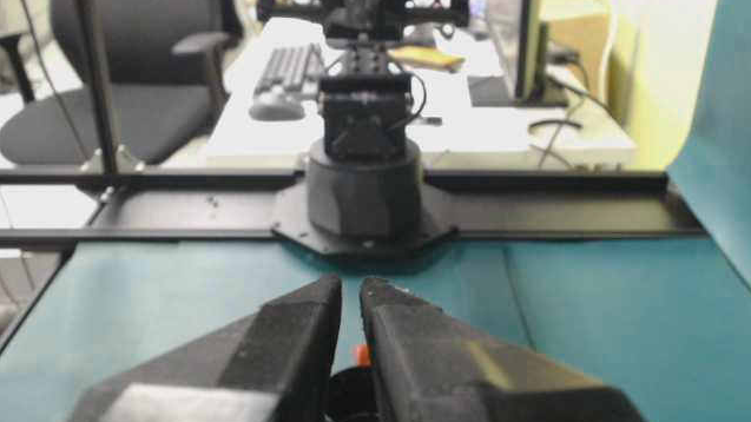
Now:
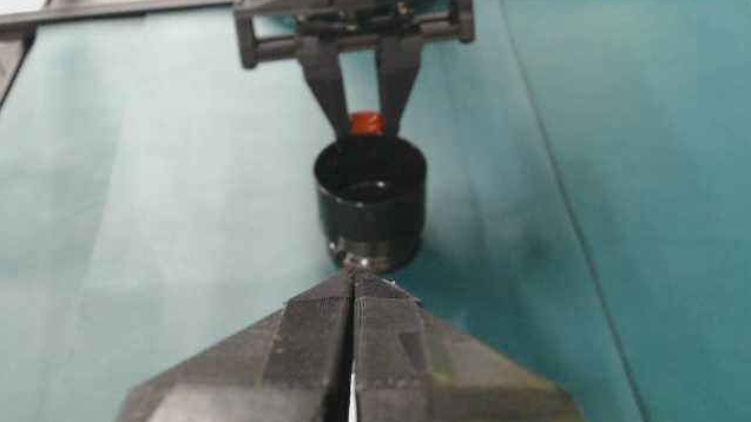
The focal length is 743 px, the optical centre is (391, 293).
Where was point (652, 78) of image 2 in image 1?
[649, 332]
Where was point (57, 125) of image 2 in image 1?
[82, 331]
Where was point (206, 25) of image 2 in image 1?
[234, 255]
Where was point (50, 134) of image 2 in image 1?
[74, 340]
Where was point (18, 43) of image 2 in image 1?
[56, 255]
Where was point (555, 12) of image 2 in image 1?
[558, 268]
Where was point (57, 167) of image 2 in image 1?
[76, 371]
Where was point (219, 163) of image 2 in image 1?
hidden
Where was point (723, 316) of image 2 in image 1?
out of view
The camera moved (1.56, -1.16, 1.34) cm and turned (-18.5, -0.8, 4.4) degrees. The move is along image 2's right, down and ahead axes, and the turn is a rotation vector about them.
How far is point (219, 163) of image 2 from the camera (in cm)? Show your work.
Match in image 1: hidden, so can't triangulate
Estimated depth ≈ 58.4 cm
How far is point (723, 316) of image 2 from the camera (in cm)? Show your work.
Match in image 1: out of view, so can't triangulate
Estimated depth ≈ 45.5 cm
